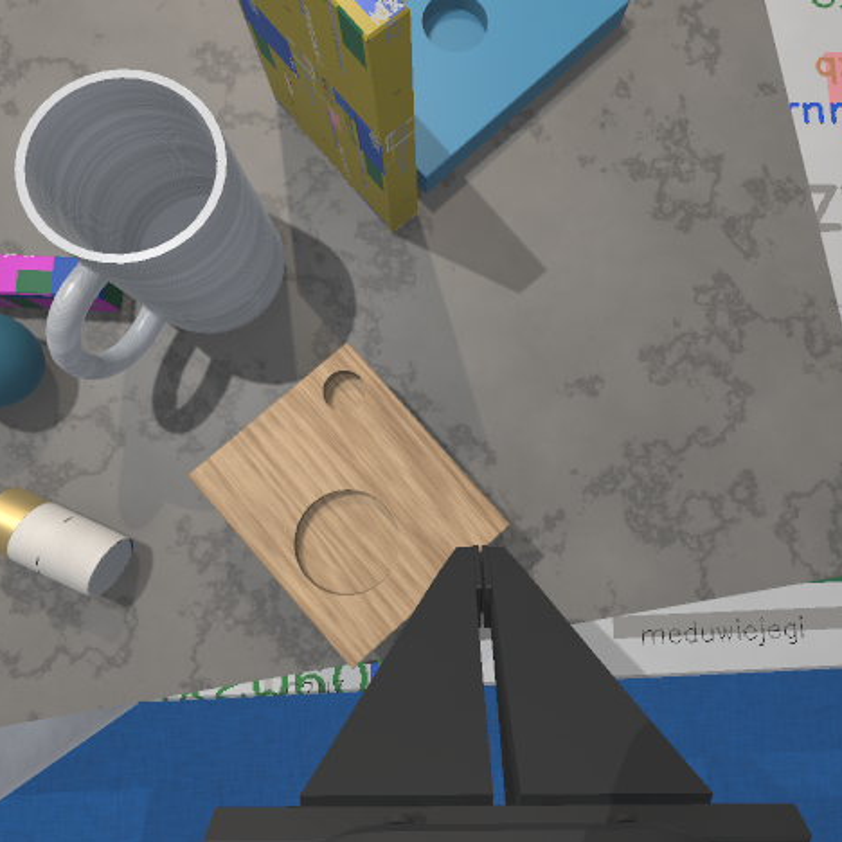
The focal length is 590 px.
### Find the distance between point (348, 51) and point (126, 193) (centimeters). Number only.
12.6

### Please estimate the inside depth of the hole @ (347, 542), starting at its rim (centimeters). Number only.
0.5

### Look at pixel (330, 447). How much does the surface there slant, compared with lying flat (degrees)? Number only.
0

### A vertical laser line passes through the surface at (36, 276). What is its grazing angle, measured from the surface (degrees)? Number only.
90

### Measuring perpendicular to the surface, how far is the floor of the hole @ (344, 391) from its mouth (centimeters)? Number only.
0.7

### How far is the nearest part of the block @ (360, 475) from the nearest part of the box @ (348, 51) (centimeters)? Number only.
6.5

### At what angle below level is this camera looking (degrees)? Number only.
82

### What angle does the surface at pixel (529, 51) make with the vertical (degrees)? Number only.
90

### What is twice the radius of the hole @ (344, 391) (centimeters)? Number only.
1.6

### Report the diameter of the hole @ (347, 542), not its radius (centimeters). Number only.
3.9

